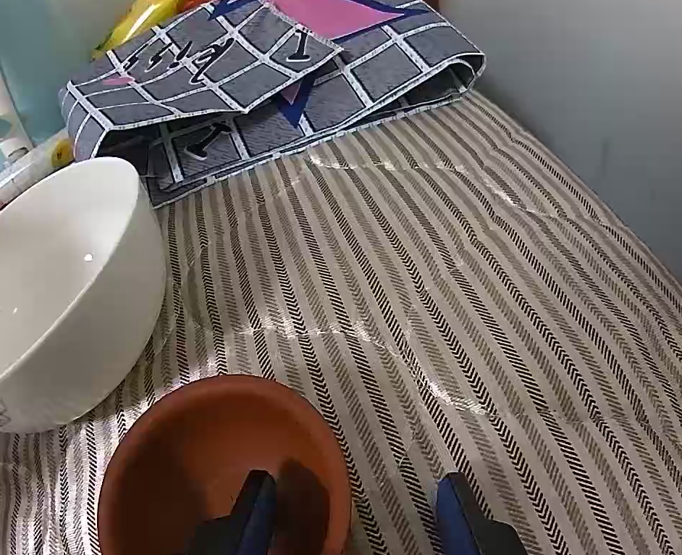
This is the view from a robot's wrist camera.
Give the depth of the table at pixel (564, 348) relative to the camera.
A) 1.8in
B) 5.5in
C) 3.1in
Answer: B
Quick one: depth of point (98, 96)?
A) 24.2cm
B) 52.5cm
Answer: A
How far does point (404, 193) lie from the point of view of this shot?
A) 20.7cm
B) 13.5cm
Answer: A
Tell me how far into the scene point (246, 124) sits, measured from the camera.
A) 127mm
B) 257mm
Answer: B
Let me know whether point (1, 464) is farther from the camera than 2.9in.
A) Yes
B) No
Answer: A
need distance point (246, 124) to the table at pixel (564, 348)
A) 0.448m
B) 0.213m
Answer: B
